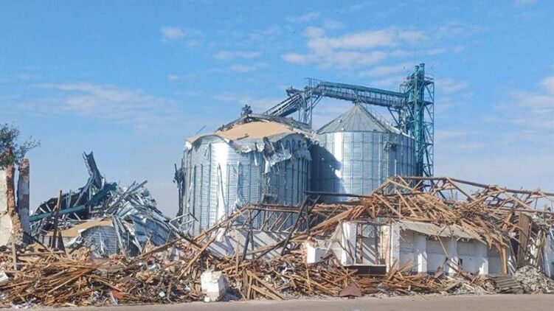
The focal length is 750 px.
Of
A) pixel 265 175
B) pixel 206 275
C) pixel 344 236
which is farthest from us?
pixel 265 175

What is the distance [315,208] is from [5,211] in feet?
42.3

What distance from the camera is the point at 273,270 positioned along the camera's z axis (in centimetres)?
2480

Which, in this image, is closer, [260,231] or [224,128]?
[260,231]

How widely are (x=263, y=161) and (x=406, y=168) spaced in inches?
557

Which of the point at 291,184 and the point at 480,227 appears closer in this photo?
the point at 480,227

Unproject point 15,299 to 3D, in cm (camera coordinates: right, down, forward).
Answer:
(-724, 399, 2073)

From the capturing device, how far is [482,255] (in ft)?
98.9

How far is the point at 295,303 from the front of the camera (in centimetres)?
2217

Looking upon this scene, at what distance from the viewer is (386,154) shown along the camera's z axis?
59094mm

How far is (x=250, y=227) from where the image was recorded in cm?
2944

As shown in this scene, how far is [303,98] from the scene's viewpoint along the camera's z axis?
66375mm

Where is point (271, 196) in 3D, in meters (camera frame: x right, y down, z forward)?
(-0.41, 2.86, 52.34)

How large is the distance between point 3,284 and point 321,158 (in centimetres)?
3951

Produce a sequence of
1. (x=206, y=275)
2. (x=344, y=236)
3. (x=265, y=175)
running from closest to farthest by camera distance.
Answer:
(x=206, y=275)
(x=344, y=236)
(x=265, y=175)

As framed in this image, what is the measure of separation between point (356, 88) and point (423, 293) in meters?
43.9

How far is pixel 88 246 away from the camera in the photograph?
35.2 metres

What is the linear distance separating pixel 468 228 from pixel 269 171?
2401 centimetres

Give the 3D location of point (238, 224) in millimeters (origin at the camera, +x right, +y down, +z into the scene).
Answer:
(-1754, 3154, 34281)

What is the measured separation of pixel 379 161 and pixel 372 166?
76 cm

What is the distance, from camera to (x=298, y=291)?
79.4 ft

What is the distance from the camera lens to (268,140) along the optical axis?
51938 mm

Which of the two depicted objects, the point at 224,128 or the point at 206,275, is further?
the point at 224,128
